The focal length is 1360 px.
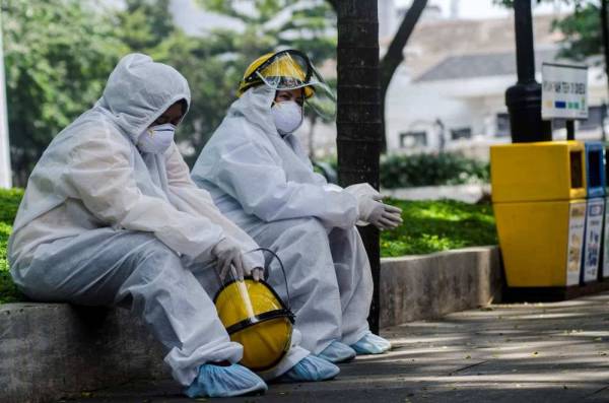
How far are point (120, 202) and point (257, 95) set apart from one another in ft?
5.57

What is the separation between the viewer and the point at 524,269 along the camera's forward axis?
10672mm

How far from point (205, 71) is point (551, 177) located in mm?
51078

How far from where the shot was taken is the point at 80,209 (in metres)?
5.76

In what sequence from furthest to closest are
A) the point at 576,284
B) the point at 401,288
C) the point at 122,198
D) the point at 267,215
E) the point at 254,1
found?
the point at 254,1 → the point at 576,284 → the point at 401,288 → the point at 267,215 → the point at 122,198

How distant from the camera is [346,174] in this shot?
25.6ft

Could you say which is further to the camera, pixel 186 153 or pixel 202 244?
pixel 186 153

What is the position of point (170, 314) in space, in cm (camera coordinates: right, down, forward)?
(-54, 45, 545)

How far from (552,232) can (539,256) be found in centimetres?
22

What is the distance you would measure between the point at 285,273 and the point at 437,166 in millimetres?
18788

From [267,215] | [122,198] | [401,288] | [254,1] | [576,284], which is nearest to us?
[122,198]

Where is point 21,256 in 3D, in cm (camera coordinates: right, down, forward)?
(-119, 23, 574)

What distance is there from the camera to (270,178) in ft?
22.3

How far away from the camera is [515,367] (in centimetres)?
622

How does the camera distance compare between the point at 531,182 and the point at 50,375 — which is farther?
the point at 531,182

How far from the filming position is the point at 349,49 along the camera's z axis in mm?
7781

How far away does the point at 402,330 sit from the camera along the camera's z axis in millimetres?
8766

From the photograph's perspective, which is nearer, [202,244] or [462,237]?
[202,244]

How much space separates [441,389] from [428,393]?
114mm

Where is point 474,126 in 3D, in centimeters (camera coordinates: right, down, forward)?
(806, -356, 6462)

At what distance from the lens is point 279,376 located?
6.04 metres

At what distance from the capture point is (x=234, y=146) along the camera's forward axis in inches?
274

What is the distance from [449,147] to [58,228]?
154 feet
